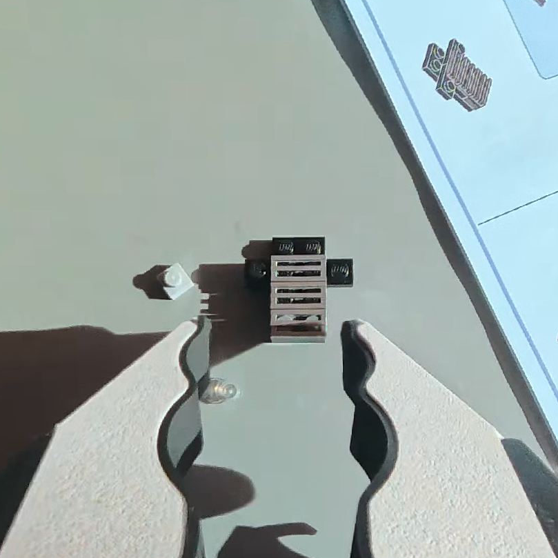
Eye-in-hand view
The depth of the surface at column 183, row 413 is 10.0 centimetres.
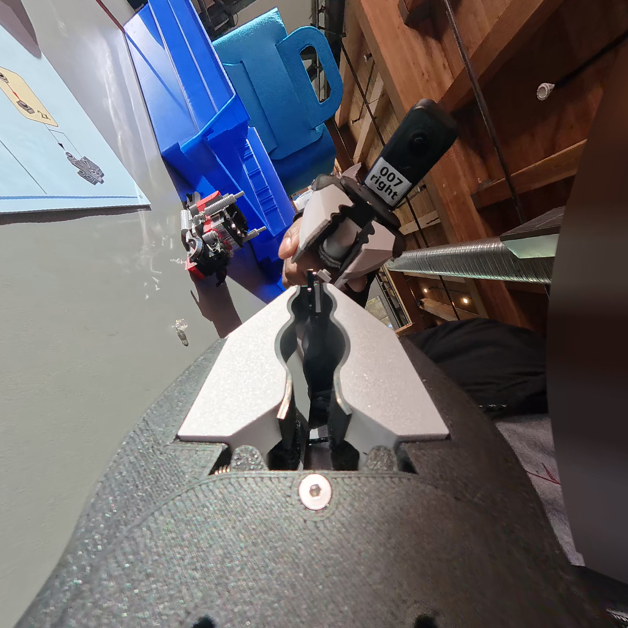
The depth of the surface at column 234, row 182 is 32.9 centimetres.
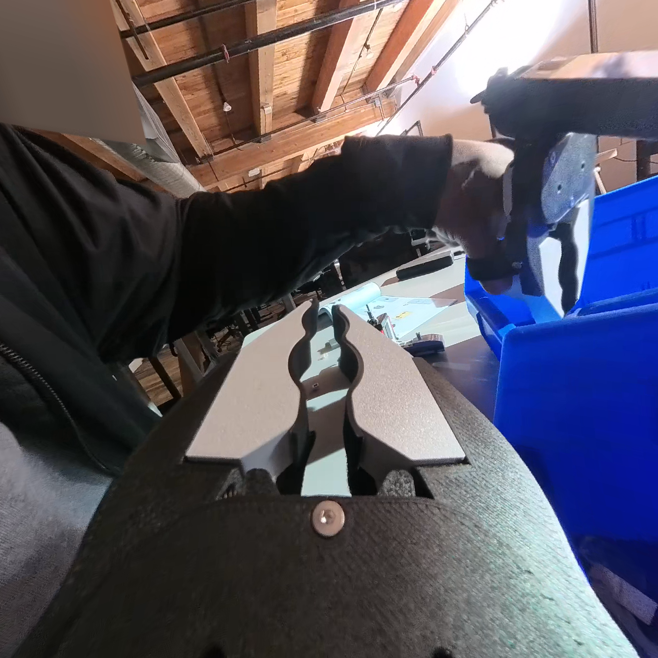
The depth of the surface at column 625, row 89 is 12.8 centimetres.
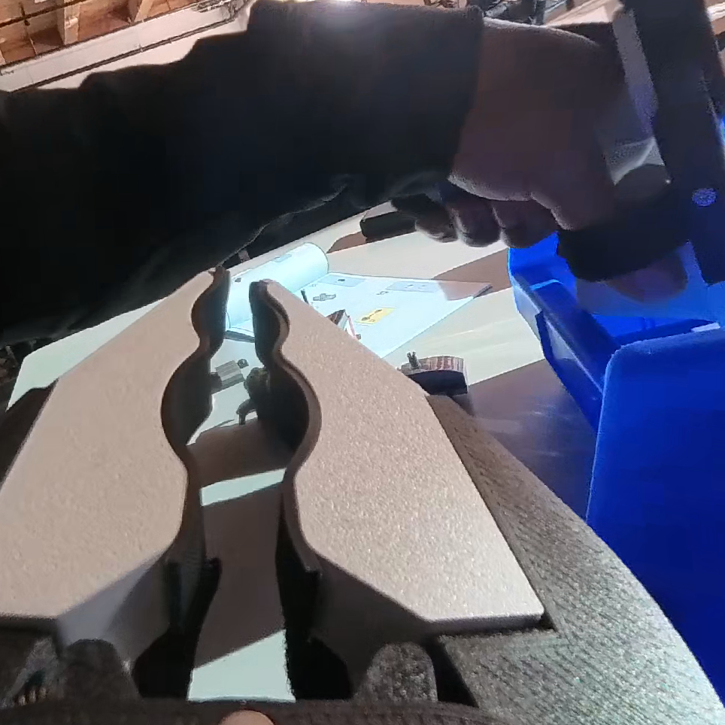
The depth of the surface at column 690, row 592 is 14.3 centimetres.
